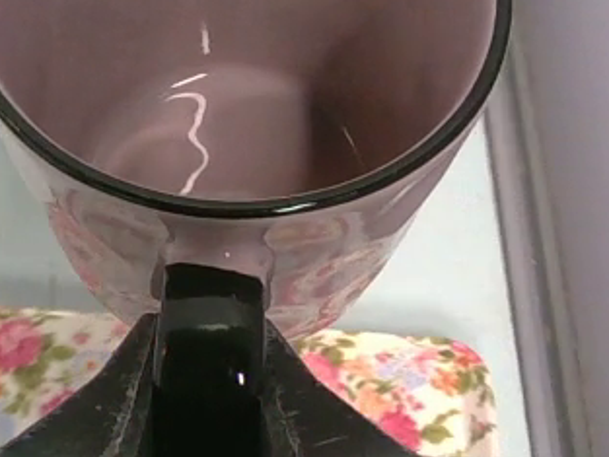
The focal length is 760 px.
Am I right that the spot at pixel column 174, row 261 is closer to the camera than the spot at pixel column 415, row 405, or not?
=> Yep.
What distance separates the spot at pixel column 32, row 261 from the camera in cm?
=> Approx. 38 cm.
distance camera the spot at pixel column 423, row 314
In cm, please.
=> Approx. 41 cm.
the depth at the spot at pixel column 283, row 374 in cm?
=> Approx. 11 cm.
Please tell me the depth of the spot at pixel column 71, row 438 as seen from the camera. In cm, please.
=> Approx. 8 cm.
What's the depth to the spot at pixel column 530, row 419 in cm?
=> Approx. 40 cm.
